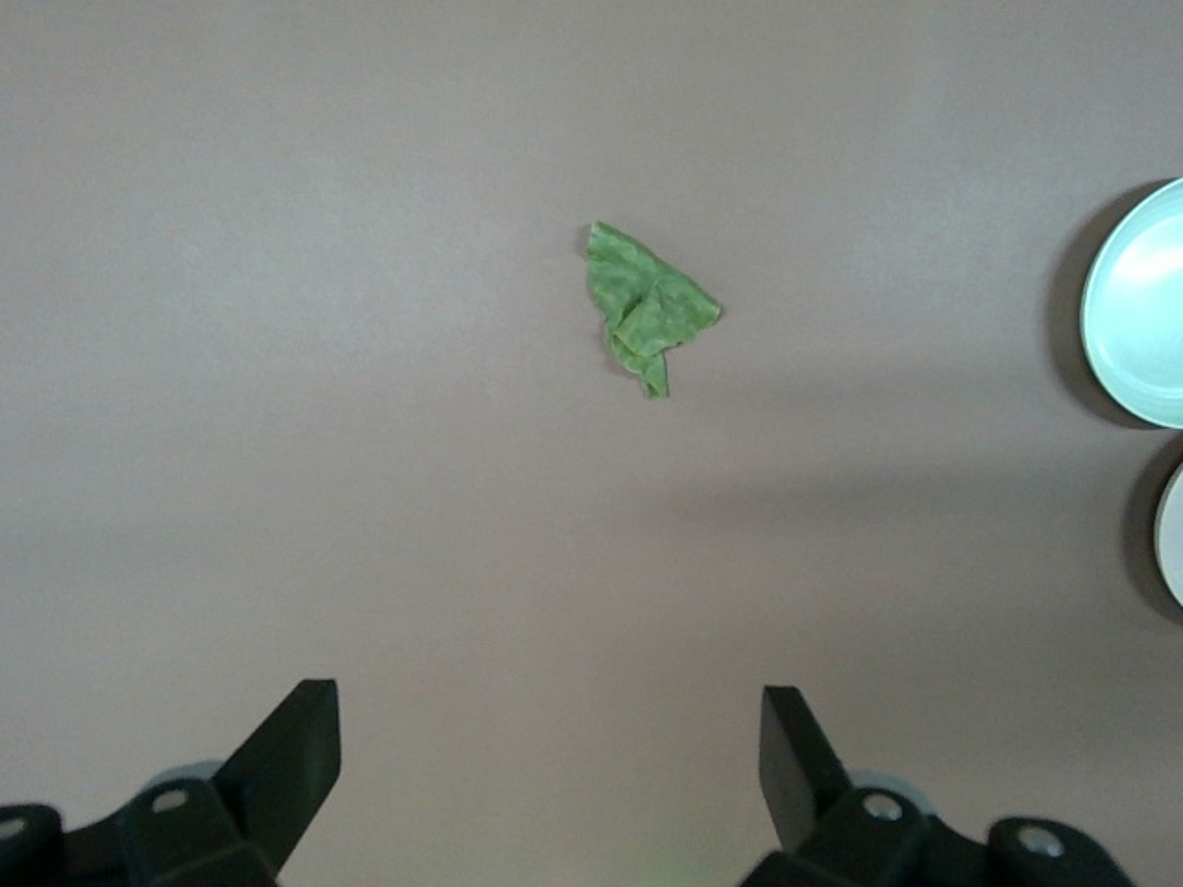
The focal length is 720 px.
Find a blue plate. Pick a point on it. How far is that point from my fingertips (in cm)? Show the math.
Where the fingertips would meet: at (552, 722), depth ~ 16.4 cm
Blue plate: at (1132, 309), depth ~ 56.5 cm
Forward = object depth - fingertip depth = 56.5 - 16.4 = 40.1 cm
Right of the fingertips ~ 43.6 cm
Down from the fingertips ~ -17.5 cm
Distance = sqrt(forward**2 + right**2 + down**2) = sqrt(40.1**2 + 43.6**2 + (-17.5)**2) = 61.8 cm
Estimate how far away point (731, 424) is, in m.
0.588
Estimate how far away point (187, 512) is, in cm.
59.9
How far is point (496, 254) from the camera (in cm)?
56.4
